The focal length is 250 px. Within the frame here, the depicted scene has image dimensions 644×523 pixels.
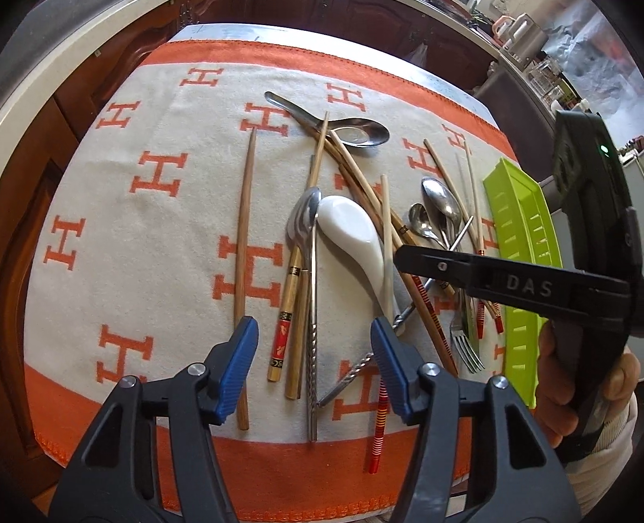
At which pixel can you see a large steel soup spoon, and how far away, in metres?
[358,130], 0.221 metres

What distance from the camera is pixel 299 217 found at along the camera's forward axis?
0.576 ft

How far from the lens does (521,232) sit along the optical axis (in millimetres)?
209

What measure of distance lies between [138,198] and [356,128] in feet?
0.687

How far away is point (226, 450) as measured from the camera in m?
0.122

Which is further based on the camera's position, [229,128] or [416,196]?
[416,196]

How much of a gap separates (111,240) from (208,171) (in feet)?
0.318

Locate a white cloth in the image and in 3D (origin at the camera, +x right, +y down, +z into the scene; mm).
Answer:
[159,249], at (-114, -7, 149)

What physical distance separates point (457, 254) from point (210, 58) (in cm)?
35.2

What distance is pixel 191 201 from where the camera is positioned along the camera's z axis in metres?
0.165

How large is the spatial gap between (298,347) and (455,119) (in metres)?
0.398

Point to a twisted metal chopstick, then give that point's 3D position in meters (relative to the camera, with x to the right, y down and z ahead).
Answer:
(312, 355), at (-0.006, 0.062, 0.155)

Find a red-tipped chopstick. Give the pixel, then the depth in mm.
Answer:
[282,334], 152 mm

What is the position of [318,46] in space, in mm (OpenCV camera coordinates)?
(-2, -339, 285)

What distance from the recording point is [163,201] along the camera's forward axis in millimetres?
158

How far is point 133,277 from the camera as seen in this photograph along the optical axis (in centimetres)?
13.8

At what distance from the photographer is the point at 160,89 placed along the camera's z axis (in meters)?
0.186

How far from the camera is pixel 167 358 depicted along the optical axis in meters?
0.131

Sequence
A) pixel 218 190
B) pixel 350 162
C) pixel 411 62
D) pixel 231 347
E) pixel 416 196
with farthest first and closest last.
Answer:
pixel 411 62 → pixel 416 196 → pixel 350 162 → pixel 218 190 → pixel 231 347

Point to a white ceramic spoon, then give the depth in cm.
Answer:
(349,237), 17.3 cm

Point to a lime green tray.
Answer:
(520, 257)

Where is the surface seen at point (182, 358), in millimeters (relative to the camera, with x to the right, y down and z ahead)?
(-89, 64, 134)

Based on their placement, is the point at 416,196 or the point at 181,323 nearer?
the point at 181,323
